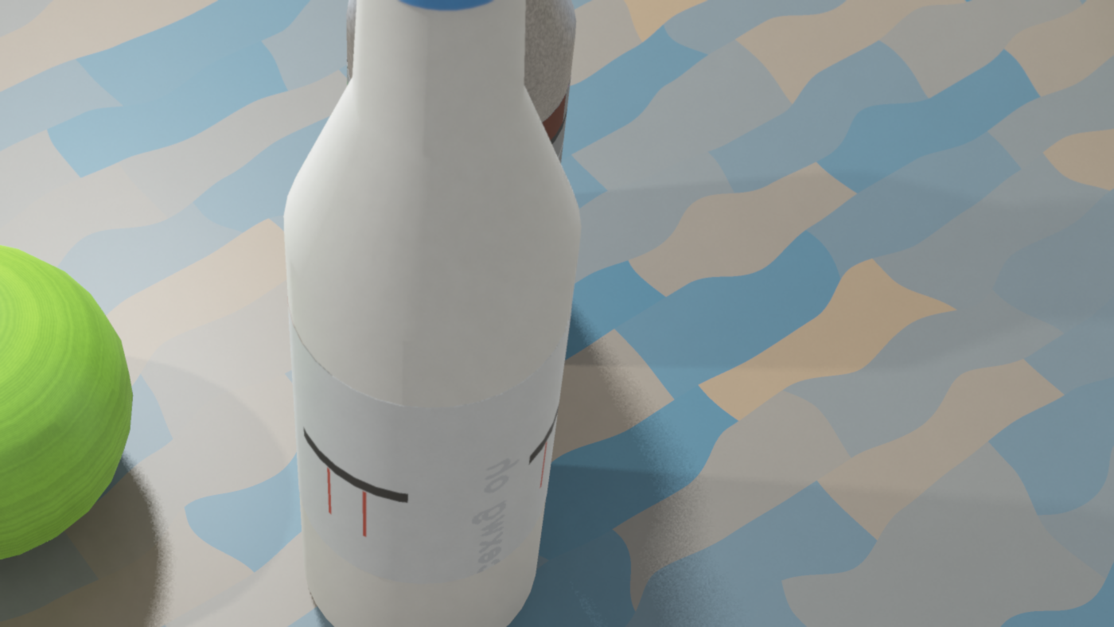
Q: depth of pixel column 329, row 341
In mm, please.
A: Around 405 millimetres.
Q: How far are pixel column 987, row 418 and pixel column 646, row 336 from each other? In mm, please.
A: That's roughly 96 millimetres.
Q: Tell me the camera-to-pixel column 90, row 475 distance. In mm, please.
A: Approximately 482 millimetres.
